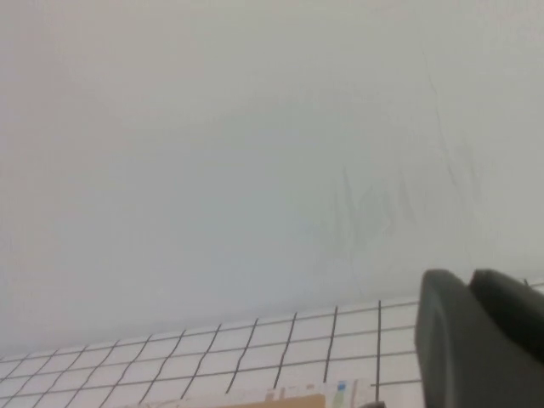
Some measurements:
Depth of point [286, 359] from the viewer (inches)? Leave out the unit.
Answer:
20.2
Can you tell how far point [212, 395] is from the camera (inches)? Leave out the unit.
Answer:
19.4
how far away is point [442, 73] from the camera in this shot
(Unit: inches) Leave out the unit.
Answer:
18.8
